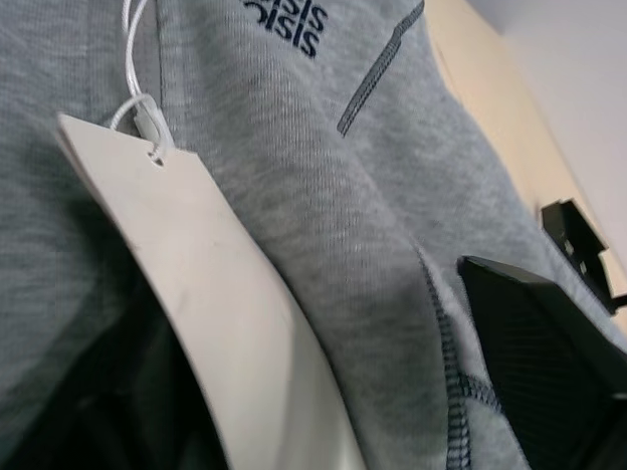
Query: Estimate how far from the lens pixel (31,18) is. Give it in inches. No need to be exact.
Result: About 4in.
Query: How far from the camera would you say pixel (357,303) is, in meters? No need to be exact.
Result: Roughly 0.10m from the viewpoint.
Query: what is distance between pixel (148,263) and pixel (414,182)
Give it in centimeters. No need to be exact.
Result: Roughly 12cm in a straight line.
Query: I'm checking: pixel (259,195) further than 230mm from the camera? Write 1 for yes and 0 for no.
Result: 0
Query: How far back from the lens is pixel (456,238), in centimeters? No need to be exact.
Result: It's roughly 15cm from the lens.
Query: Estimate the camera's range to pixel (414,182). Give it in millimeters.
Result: Around 159mm.
